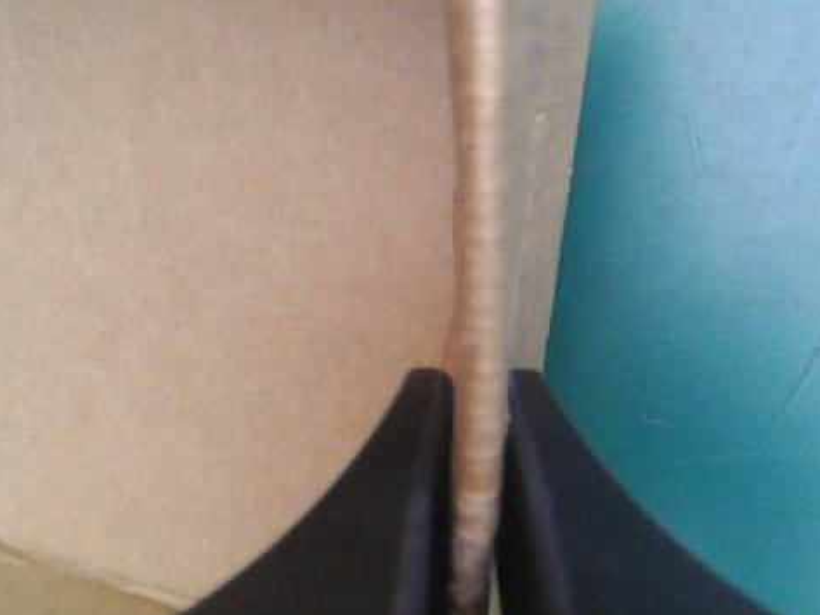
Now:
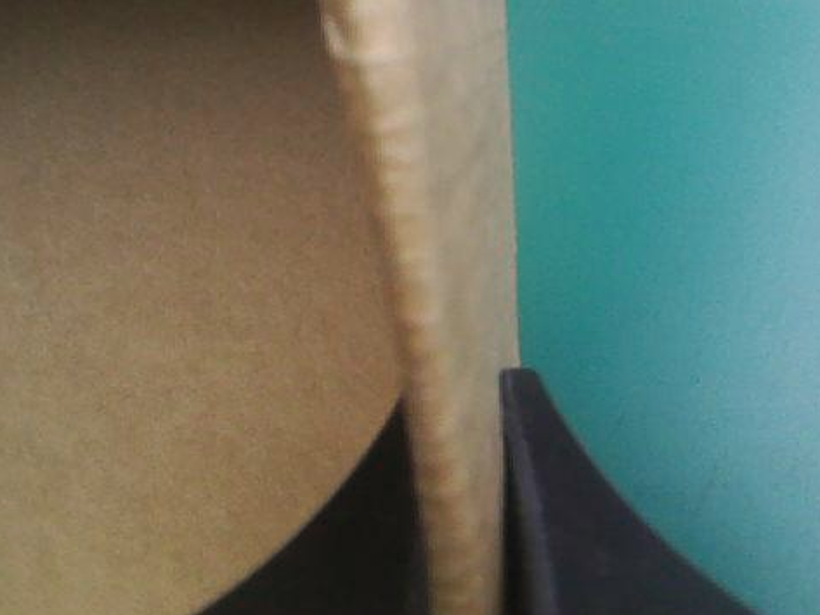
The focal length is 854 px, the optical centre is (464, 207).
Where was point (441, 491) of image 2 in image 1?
moved
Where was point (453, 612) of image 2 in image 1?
moved
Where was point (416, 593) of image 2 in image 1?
on the gripper
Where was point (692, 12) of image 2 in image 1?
out of view
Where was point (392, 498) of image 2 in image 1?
on the gripper
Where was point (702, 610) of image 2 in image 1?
on the gripper
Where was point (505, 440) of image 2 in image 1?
on the gripper
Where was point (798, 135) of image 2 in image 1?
out of view
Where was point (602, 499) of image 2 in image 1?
on the gripper
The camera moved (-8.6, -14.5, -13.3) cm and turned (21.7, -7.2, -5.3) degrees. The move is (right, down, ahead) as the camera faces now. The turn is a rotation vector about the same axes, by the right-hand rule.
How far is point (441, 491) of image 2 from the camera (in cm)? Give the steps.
Same point in image 1: it moved, so can't triangulate
Depth by eye ≈ 8.0 cm
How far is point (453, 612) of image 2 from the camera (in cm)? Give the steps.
Same point in image 1: it moved, so can't triangulate
Depth by eye ≈ 8.0 cm
